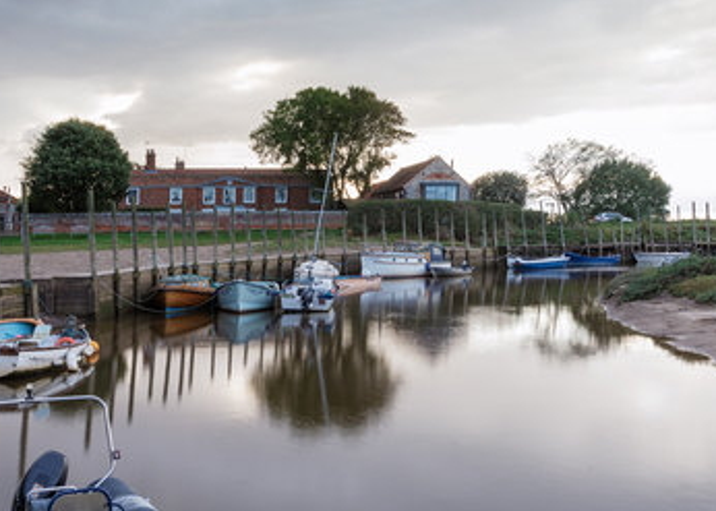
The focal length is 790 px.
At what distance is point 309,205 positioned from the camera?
207 ft

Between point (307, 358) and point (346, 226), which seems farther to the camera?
point (346, 226)

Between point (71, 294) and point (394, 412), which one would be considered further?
point (71, 294)

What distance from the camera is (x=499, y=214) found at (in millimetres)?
66933

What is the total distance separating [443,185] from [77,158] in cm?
3047

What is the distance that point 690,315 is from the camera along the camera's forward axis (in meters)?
25.6

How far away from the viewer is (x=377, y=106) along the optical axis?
63793mm

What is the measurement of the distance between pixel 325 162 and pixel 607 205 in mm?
30742

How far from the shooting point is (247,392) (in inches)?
622

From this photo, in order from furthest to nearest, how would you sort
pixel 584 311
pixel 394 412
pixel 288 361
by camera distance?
1. pixel 584 311
2. pixel 288 361
3. pixel 394 412

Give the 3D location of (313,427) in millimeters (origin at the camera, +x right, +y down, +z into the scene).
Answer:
(-749, 2886, 12988)

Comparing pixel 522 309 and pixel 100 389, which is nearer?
pixel 100 389

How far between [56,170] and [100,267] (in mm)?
18096

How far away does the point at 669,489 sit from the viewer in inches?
383

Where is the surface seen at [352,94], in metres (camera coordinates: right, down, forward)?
(-0.46, -12.86, 64.01)

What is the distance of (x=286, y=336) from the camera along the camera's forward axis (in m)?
24.1

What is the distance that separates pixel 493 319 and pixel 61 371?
1706 cm

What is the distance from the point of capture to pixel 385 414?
1392 centimetres

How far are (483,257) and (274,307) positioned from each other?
1216 inches

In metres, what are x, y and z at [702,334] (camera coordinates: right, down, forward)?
(9.51, 2.20, 21.95)

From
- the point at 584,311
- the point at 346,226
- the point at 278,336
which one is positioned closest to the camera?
the point at 278,336

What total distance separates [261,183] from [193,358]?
143 ft

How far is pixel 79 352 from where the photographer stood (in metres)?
16.5
